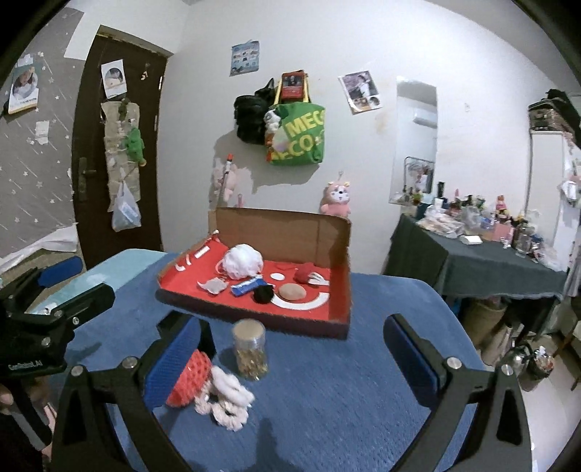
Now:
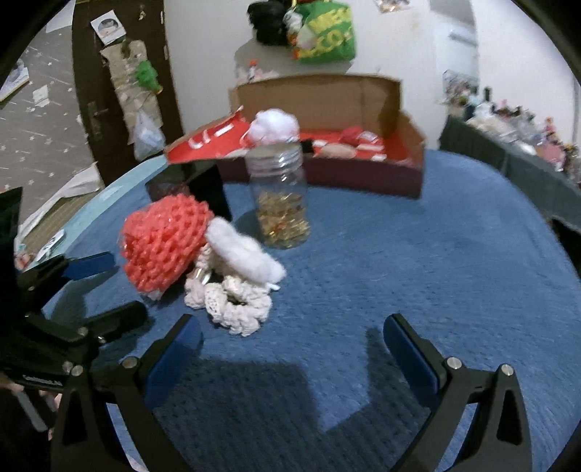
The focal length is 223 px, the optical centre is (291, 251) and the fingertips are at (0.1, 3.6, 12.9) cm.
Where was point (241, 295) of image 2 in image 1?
[232, 411]
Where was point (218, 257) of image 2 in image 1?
[218, 391]
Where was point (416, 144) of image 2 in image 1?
[349, 301]
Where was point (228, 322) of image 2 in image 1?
[226, 424]
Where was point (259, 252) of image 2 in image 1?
[239, 387]
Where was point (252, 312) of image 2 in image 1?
[238, 419]
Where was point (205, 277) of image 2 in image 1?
[206, 396]
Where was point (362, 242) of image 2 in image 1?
[302, 376]
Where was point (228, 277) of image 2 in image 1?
[225, 402]
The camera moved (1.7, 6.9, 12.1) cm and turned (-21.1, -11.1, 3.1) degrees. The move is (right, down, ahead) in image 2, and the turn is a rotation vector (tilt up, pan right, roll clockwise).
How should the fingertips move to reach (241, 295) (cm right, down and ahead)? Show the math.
In image 1: (232, 411)
Lens distortion: too large to triangulate
Depth by eye: about 12.5 cm
Right of the camera = (x - centre x) * depth / focal length = (241 - 291) * 12.5 / 223 = -2.8 cm
Down from the camera = (y - centre y) * depth / focal length = (295 - 251) * 12.5 / 223 = 2.5 cm
From the fingertips = (right, down, depth) - fingertips = (-2.8, 2.5, 12.5) - (0.1, 3.6, 12.9) = (-2.9, -1.1, -0.4) cm
Would the fingertips close on that exact spot? maybe
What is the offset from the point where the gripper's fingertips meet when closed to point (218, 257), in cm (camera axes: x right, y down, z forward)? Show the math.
In image 1: (218, 391)
Lens distortion: too large to triangulate
Depth by eye: about 14.8 cm
Right of the camera: about -5.0 cm
Down from the camera: about 0.4 cm
From the fingertips = (right, down, depth) - fingertips = (-5.0, 0.4, 14.8) - (0.1, 3.6, 12.9) = (-5.1, -3.2, 1.9) cm
Would the fingertips close on that exact spot? no
